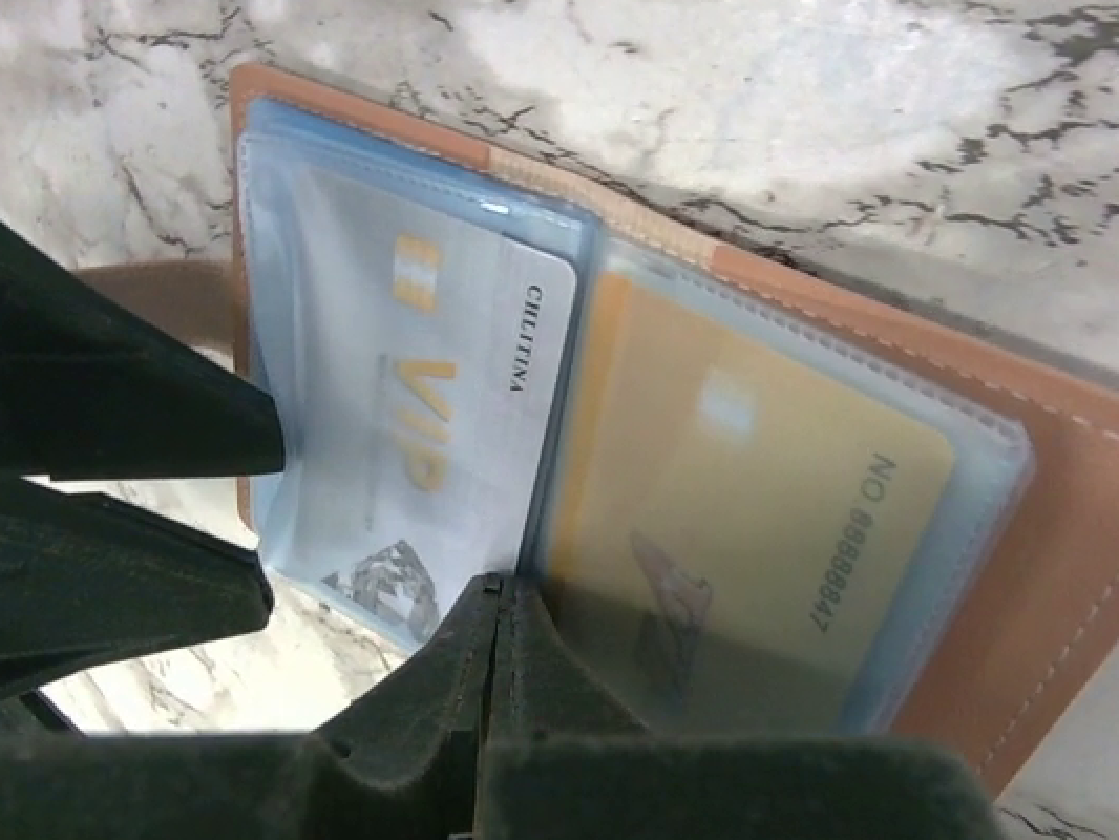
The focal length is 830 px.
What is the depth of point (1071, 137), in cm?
8.5
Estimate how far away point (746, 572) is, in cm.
11.9
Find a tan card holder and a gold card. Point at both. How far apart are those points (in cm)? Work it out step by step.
Tan card holder: pixel (1107, 517), depth ~ 9.4 cm
Gold card: pixel (744, 502), depth ~ 11.6 cm
Offset across the image ~ 3.7 cm
Depth offset = 11.6 - 9.4 = 2.2 cm
Distance = sqrt(offset across the image**2 + depth offset**2) = sqrt(3.7**2 + 2.2**2) = 4.3 cm
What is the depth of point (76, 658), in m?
0.127
